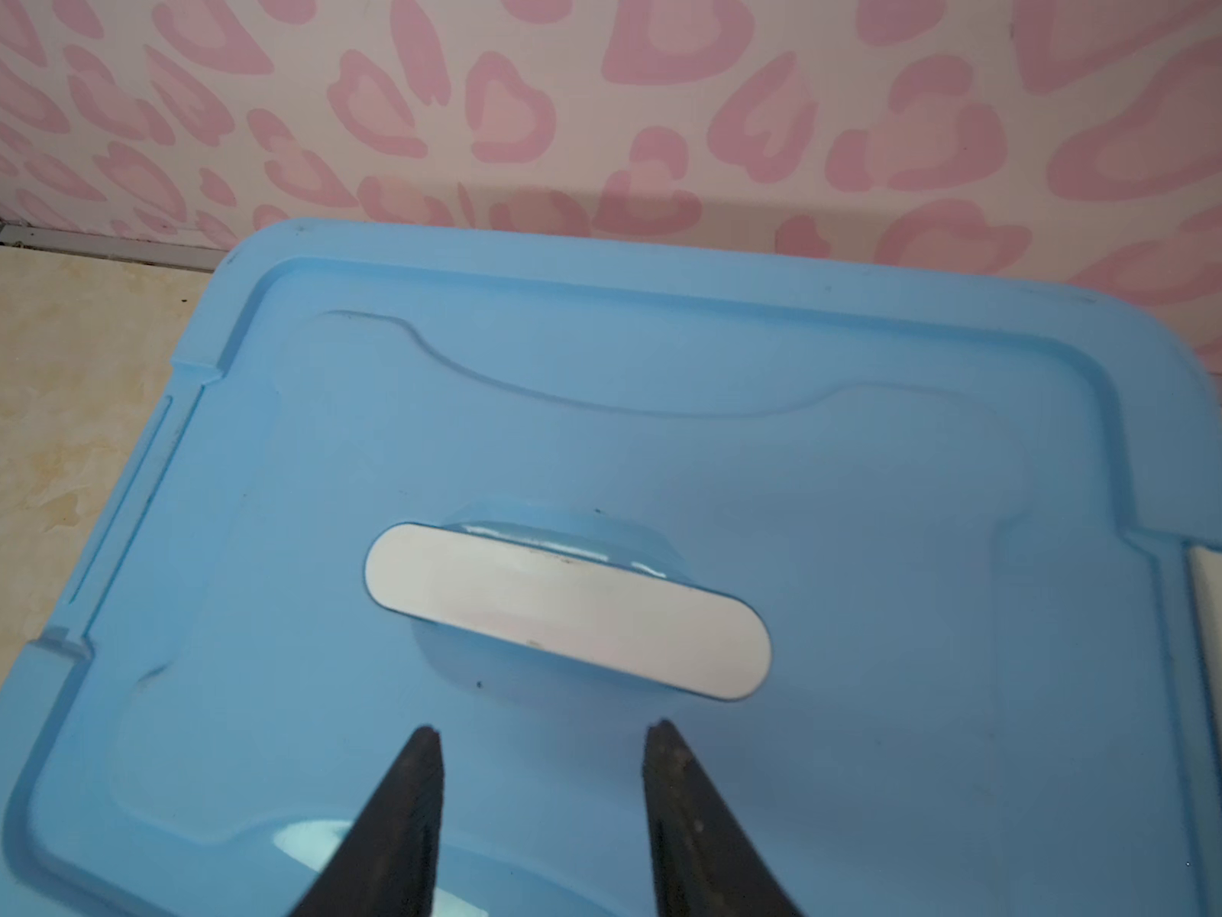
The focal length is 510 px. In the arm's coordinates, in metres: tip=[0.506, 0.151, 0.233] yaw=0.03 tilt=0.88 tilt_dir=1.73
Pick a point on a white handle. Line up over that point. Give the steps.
White handle: pixel (566, 612)
Going straight down, the gripper lands at: (560, 736)
Gap right in the picture ≈ 0.003 m
Gap up in the picture ≈ 0.029 m
Picture right, in the arm's axes = (cos(yaw), sin(yaw)) = (cos(0.03), sin(0.03)) = (1.000, 0.030)
Picture up, in the arm's axes = (-sin(yaw), cos(yaw)) = (-0.030, 1.000)
Move = gap right × picture right + gap up × picture up = 0.003 × (1.000, 0.030) + 0.029 × (-0.030, 1.000) = (0.002, 0.029) m
Goal = tip + move = (0.506, 0.151) + (0.002, 0.029) = (0.508, 0.180) m
Distance to move = √(0.002² + 0.029²) = 0.029 m
Lined up before moving (within 0.02 m)? 0.029 ≥ 0.02, so no
